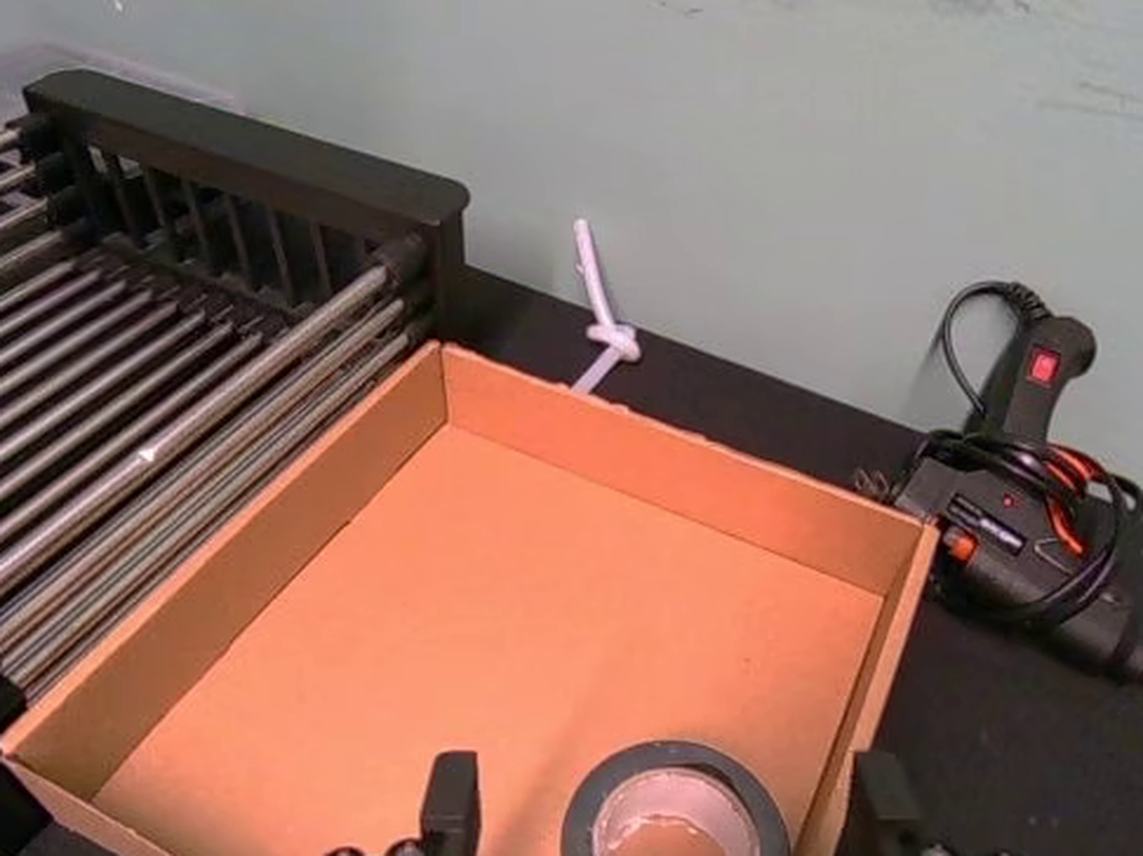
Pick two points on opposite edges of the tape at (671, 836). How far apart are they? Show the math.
Actual size ≈ 5.7 cm
Opposite edges: (563, 853), (789, 853)
Size in the image = 789 - 563 = 226 px
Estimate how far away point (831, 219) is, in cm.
37.3
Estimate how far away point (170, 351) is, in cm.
39.6
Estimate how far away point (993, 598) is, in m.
0.315
